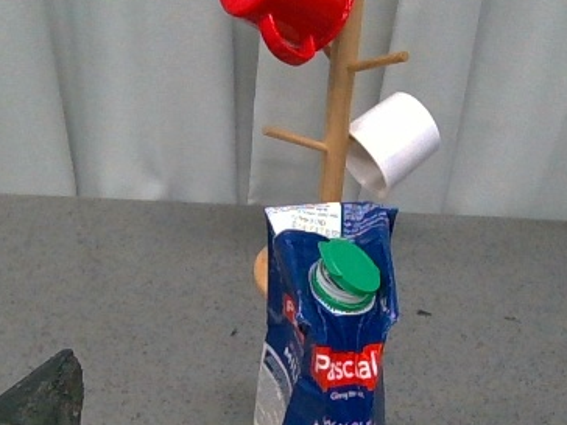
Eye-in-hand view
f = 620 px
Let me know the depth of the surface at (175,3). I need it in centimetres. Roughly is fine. 61 cm
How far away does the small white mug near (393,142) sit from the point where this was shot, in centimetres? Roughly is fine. 52 cm
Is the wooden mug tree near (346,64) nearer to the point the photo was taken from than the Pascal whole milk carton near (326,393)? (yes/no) no
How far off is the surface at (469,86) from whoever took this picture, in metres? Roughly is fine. 0.66 m
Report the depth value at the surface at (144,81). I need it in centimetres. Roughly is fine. 66 cm
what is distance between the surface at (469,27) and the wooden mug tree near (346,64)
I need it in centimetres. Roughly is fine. 20 cm
